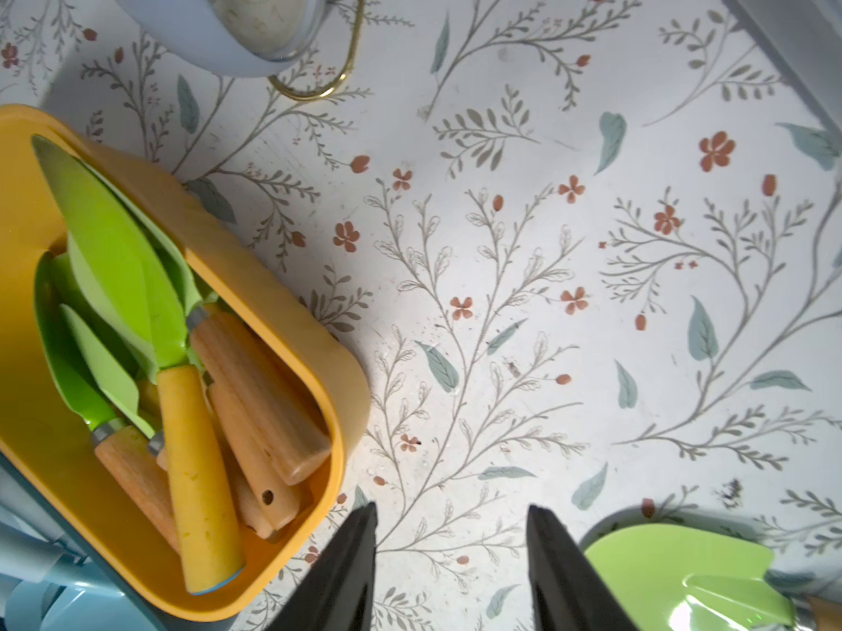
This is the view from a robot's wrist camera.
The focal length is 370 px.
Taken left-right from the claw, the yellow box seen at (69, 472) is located 0.219 meters to the left.
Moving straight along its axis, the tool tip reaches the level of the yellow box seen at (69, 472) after 0.085 meters.
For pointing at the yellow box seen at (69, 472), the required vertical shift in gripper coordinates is down.
